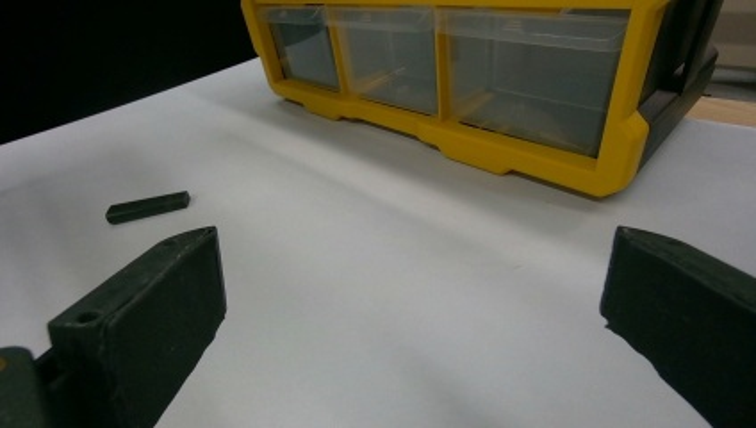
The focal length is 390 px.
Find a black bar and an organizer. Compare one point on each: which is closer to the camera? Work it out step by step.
Black bar: pixel (148, 209), depth: about 29.8 cm
Organizer: pixel (525, 161), depth: about 24.9 cm
Comparison: 24.9 < 29.8
Closer: organizer
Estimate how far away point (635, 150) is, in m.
0.205
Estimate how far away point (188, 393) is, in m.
0.173
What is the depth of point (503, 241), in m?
0.222
